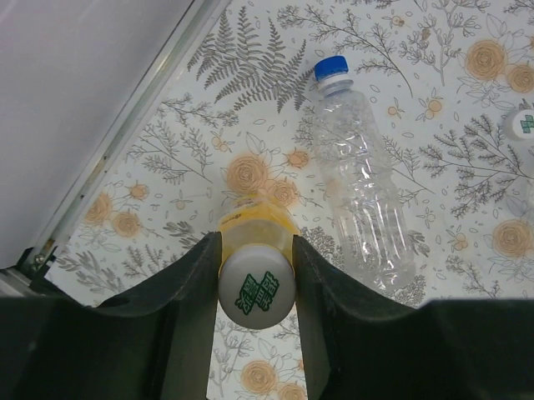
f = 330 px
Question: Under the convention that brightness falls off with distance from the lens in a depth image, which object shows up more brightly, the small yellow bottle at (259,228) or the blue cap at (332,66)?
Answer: the small yellow bottle

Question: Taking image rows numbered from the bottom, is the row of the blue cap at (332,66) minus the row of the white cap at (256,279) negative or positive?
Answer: positive

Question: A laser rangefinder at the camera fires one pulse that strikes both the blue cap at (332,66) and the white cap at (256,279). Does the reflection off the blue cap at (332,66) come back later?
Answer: yes

